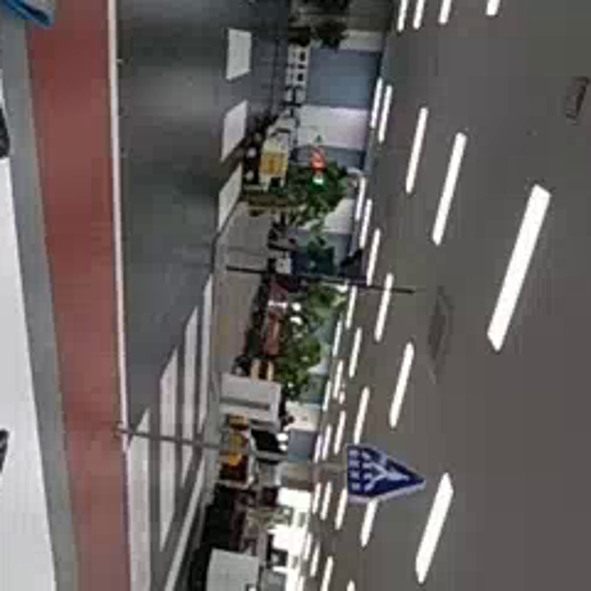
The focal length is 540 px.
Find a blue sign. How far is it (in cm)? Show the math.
Pixel: (380, 478)
Opposite edges: (348, 472), (417, 472)
Size in the image = 417 - 348 = 69 px
Actual size: about 43.1 cm
Depth = focal length * actual size / size in the image = 540 * 43.1 / 69 = 337.3 cm
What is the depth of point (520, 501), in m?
3.585
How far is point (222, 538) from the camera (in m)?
8.768
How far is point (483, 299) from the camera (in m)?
4.665
